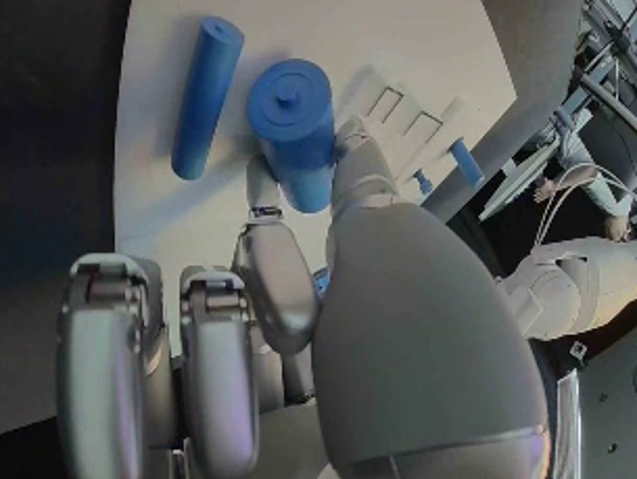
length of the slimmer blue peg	5.1cm
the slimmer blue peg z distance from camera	8.1cm
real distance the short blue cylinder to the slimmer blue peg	3.0cm
